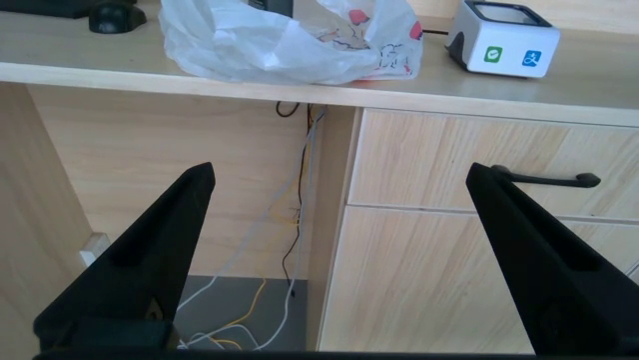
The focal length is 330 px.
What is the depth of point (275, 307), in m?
1.147
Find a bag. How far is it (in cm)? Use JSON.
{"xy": [232, 41], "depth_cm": 23.4}
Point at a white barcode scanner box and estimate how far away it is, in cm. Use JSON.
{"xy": [502, 41], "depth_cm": 36.7}
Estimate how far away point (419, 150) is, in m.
0.390
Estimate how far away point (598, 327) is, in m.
0.070
